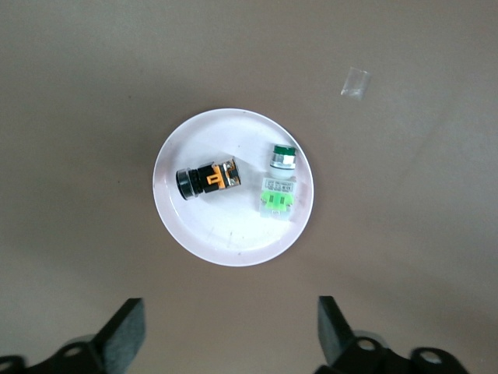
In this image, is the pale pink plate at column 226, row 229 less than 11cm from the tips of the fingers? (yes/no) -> no
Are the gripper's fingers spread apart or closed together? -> The gripper's fingers are spread apart.
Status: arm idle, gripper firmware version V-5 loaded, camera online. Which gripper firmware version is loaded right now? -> Version V-5
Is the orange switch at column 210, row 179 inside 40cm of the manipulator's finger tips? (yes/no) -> yes
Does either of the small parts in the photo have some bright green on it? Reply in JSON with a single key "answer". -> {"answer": "yes"}
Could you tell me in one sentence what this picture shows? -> Two small switch-like components, one black and orange and one with green parts, lie on a round pale plate on a brownish-grey surface, with black gripper fingers at the bottom edge.
